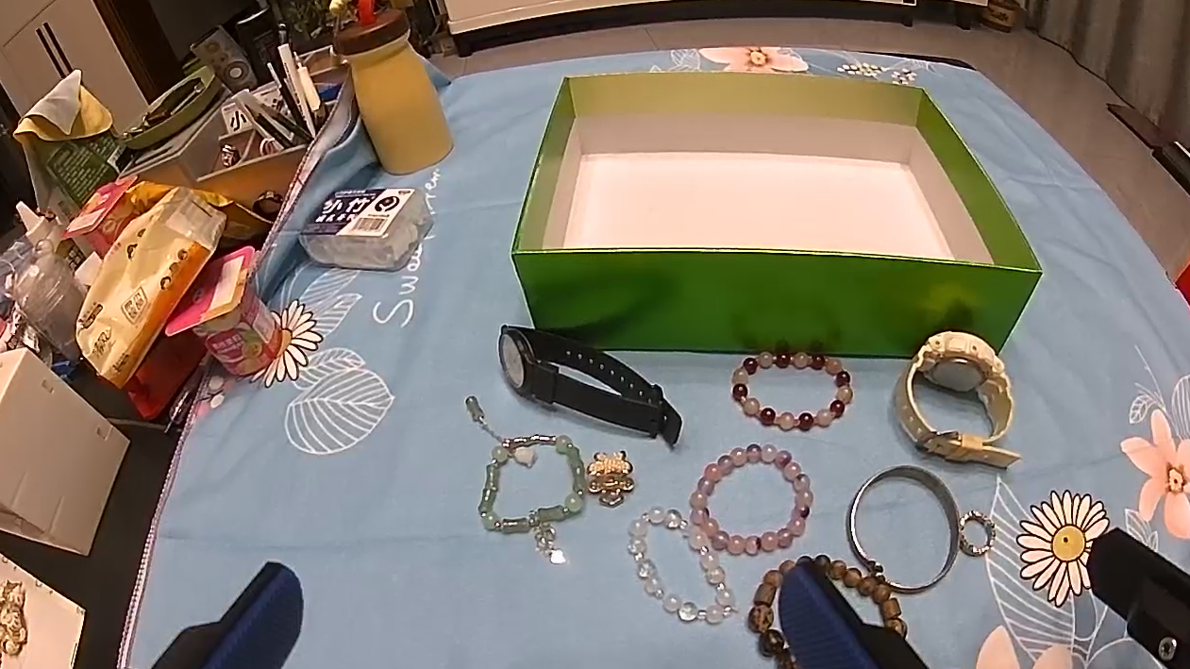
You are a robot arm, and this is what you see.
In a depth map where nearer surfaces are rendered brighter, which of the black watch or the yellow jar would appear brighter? the black watch
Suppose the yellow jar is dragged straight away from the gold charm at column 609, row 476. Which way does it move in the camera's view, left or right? left
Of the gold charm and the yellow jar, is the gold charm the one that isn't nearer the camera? no
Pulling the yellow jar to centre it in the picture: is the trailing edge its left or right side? left
